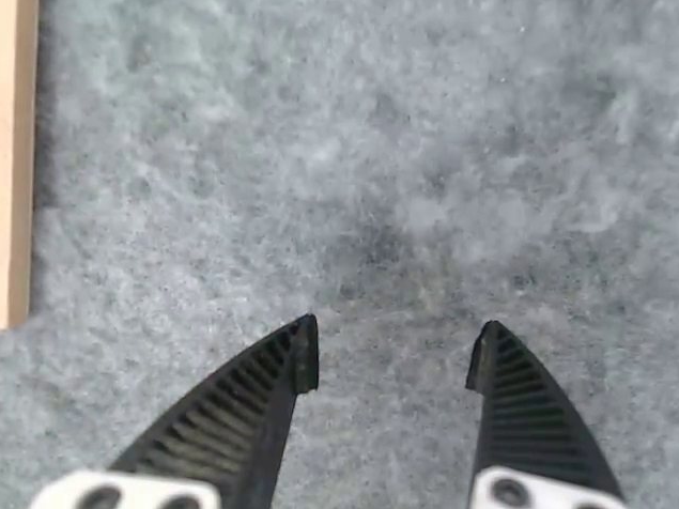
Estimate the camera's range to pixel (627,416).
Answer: 15.1 centimetres
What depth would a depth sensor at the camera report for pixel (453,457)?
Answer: 14.8 centimetres
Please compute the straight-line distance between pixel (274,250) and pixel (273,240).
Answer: 0.3 centimetres
